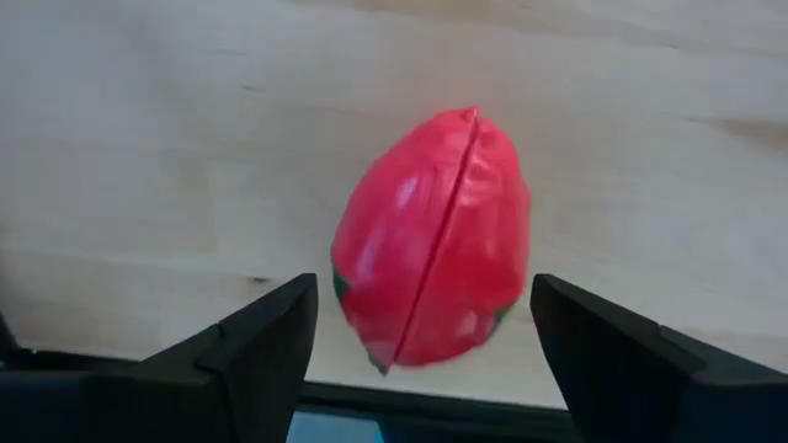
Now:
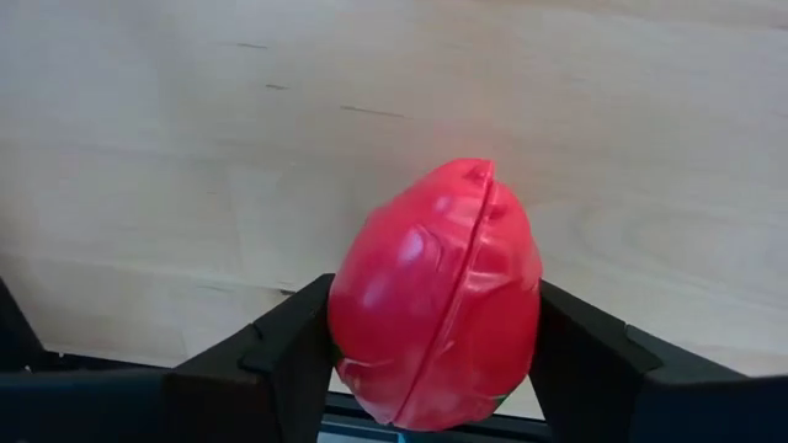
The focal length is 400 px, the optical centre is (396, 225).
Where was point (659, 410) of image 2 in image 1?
on the gripper
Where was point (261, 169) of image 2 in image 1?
[241, 164]
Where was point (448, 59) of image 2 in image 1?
[405, 70]
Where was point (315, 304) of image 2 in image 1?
on the gripper
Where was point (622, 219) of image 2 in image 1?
[556, 212]
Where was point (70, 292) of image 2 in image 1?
[48, 284]
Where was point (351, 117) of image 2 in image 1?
[322, 118]
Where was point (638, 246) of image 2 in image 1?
[571, 237]
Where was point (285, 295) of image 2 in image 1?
[259, 286]
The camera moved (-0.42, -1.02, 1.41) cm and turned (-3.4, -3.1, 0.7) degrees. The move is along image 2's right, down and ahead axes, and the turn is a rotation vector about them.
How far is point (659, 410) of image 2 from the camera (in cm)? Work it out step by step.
In image 1: it moves with the camera, so can't triangulate
Estimated depth: about 5.6 cm
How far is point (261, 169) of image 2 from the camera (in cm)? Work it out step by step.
In image 1: (241, 164)
Lens distortion: small
With the camera's turn undone = (241, 164) rotated by (3.4, 3.1, -0.7) degrees = (263, 143)
Parallax in y = 143 - 169 = -26 px
Pixels from centre = 143 - 225 = -82 px
Depth = (focal length * move down - pixels from centre * move ahead) / parallax = (400 * (-1.02) - (-82) * 1.41) / (-26) = (-408 - (-115.62)) / (-26) = -292.38 / (-26) = 11.2 cm
